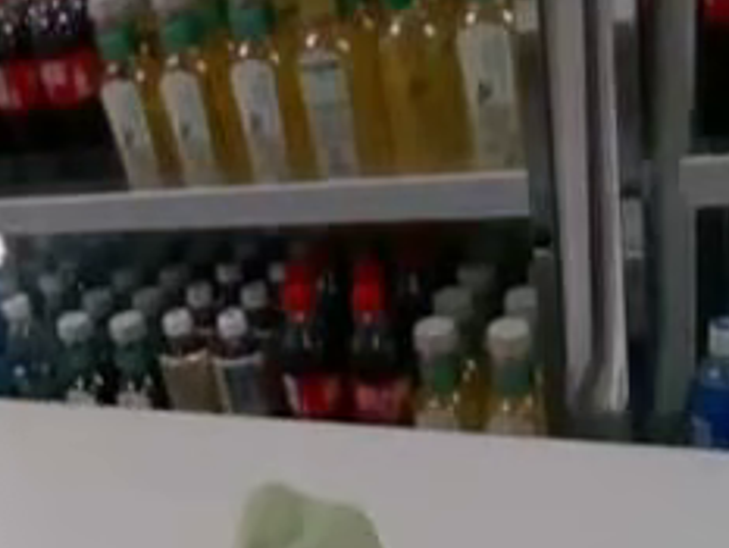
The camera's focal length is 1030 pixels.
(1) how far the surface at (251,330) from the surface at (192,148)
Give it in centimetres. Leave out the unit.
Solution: 19.7
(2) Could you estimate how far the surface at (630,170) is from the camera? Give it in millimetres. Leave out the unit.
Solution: 768
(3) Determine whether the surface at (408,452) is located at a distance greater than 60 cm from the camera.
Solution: No.
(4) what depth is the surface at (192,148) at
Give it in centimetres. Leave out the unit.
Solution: 99.5
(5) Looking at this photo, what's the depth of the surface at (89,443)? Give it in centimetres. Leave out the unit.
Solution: 42.2
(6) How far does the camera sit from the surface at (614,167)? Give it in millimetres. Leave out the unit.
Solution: 761
